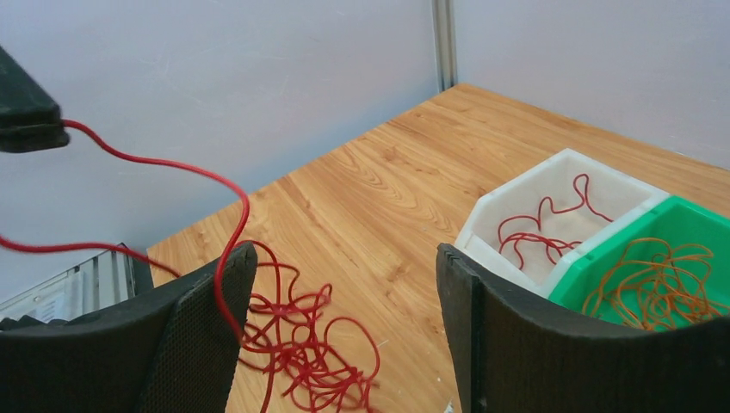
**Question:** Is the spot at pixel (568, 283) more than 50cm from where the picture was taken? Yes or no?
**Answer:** No.

